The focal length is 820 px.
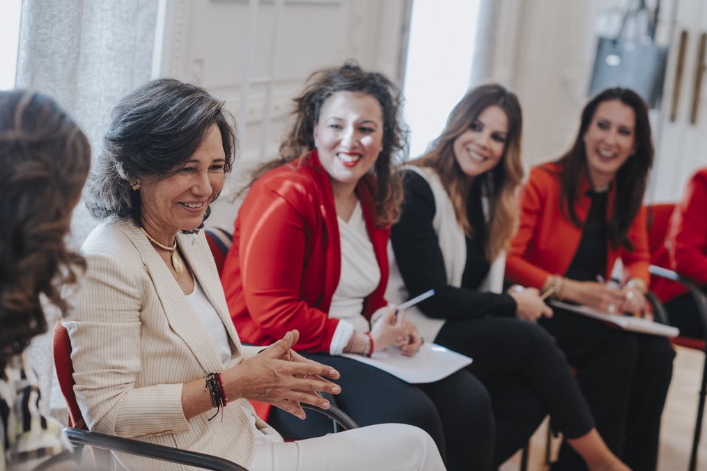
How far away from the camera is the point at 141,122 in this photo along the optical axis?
1.53m

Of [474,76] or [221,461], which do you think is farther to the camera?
[474,76]

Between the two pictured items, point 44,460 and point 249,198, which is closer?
point 44,460

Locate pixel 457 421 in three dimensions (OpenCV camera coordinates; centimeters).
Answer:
(28, 50, 221)

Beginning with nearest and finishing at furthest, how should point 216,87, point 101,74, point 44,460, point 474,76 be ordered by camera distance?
point 44,460, point 101,74, point 216,87, point 474,76

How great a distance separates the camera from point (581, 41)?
223 inches

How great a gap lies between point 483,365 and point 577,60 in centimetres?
372

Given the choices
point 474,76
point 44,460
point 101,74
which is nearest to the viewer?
point 44,460

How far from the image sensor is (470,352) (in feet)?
8.30

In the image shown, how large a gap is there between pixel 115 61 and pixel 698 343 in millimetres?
2393

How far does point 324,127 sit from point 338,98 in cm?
9

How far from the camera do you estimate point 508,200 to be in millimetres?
2831

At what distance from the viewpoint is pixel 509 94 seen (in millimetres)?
2818

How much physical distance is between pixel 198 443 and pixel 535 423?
1.33m

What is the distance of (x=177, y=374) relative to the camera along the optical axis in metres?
1.55

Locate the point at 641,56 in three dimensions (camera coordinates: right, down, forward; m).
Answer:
(1.70, -1.06, 4.87)

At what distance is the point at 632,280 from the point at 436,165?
38.2 inches

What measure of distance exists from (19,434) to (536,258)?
2293mm

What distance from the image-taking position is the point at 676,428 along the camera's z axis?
146 inches

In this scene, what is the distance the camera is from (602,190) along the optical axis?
3223 millimetres

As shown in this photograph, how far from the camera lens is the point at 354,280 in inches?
90.7

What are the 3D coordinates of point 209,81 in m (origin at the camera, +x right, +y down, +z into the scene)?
(-0.50, -0.54, 2.88)

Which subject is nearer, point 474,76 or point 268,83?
point 268,83
